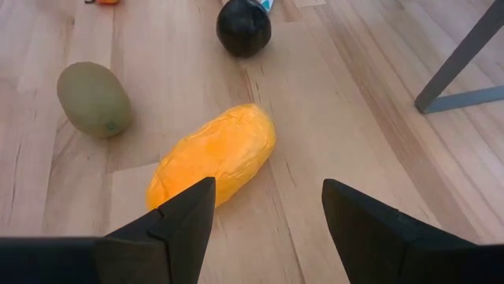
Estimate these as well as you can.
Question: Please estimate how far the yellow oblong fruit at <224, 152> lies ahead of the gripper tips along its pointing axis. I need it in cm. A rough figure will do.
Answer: 6 cm.

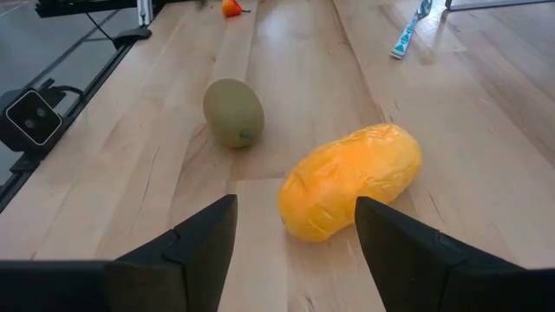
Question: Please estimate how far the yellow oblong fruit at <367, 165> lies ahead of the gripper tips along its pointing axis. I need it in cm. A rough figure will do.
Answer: 6 cm.

